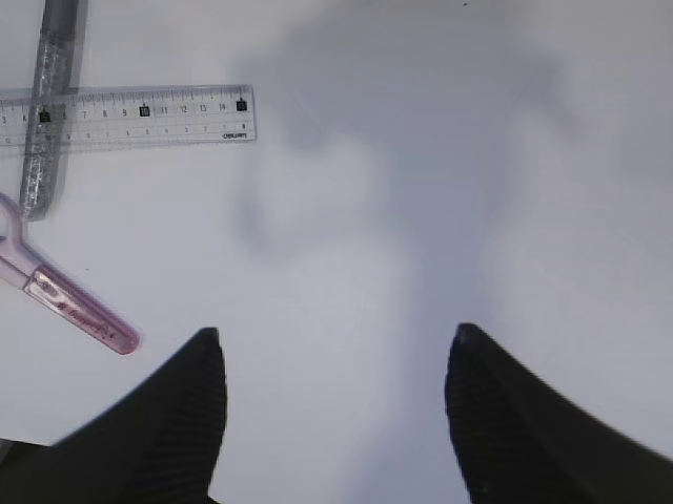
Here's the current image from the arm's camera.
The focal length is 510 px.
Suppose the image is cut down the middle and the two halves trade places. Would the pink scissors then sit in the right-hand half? yes
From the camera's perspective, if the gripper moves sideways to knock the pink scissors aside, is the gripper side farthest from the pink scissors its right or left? right
